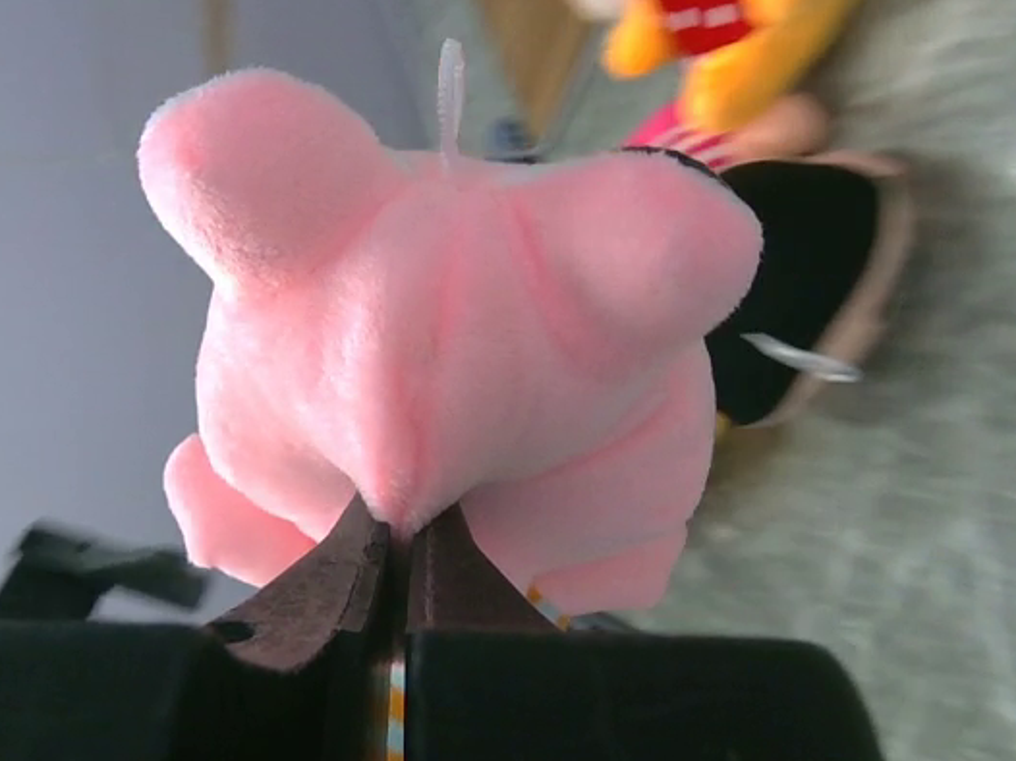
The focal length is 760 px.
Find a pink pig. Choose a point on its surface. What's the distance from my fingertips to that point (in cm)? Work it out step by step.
Where the fingertips would meet: pixel (410, 488), depth ≈ 14.9 cm
Pink pig: pixel (443, 329), depth ≈ 11.2 cm
Forward = object depth - fingertip depth = 11.2 - 14.9 = -3.7 cm
Right of the fingertips ≈ 0.6 cm
Down from the fingertips ≈ -2.8 cm
Straight-line distance = √(forward² + right² + down²) = √((-3.7)² + 0.6² + (-2.8)²) = 4.7 cm
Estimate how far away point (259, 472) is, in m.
0.140
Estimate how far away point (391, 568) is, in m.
0.095
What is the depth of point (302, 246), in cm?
11.6
